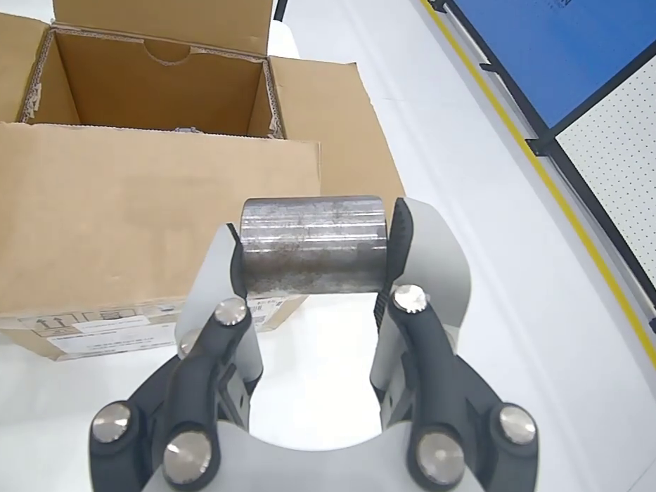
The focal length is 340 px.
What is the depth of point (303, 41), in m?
1.709
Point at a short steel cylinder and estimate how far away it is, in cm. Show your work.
Location: (311, 263)
Opposite edges: (233, 249), (386, 245)
Size in the image = sqrt((386 - 233)^2 + (249 - 245)^2) = 153 px
Physical size: about 5.0 cm
Distance from the camera = focal length * physical size / size in the image = 340 * 5.0 / 153 = 11.1 cm
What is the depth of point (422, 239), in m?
0.098
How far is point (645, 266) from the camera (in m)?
1.669
